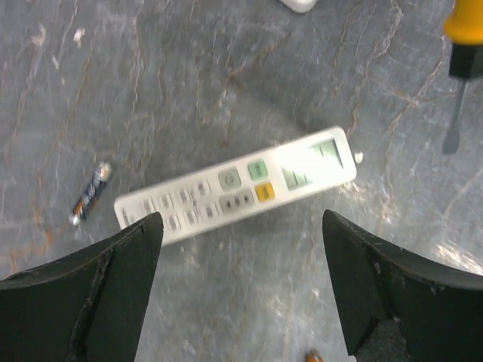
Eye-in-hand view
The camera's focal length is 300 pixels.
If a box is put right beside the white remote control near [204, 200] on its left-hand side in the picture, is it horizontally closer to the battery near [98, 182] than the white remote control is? yes
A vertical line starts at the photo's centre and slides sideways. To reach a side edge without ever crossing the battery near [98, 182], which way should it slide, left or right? right
